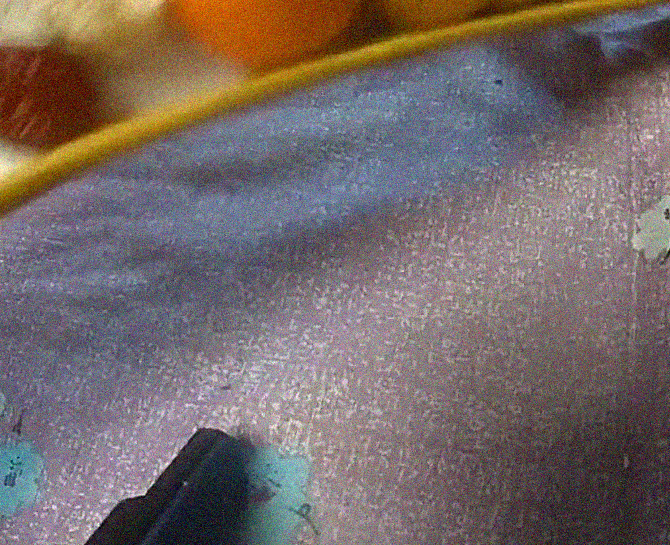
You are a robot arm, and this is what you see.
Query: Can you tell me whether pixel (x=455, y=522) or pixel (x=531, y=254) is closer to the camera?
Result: pixel (x=455, y=522)
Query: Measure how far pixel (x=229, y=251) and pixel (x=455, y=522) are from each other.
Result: approximately 0.083 metres
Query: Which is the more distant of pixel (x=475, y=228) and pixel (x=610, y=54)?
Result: pixel (x=610, y=54)
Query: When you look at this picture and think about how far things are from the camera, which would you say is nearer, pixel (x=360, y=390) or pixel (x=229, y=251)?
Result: pixel (x=360, y=390)
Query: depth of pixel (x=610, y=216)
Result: approximately 0.130 metres
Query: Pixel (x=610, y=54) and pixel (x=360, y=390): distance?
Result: approximately 0.124 metres
